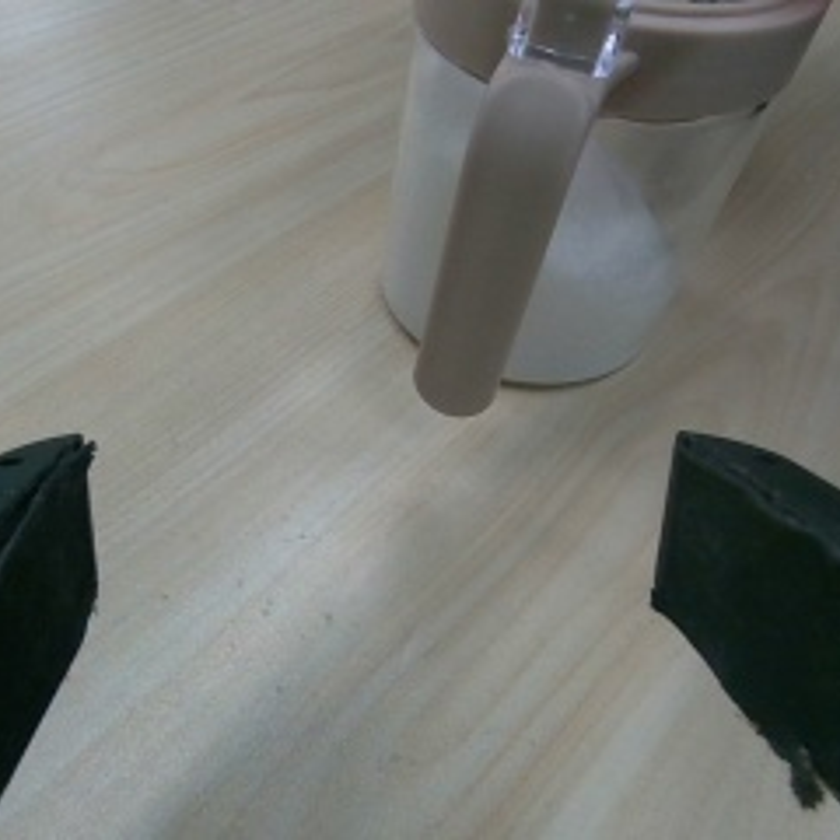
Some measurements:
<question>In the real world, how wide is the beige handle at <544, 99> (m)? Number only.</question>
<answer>0.017</answer>
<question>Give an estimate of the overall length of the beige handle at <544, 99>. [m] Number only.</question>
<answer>0.068</answer>
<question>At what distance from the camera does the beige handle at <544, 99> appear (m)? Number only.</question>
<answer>0.119</answer>
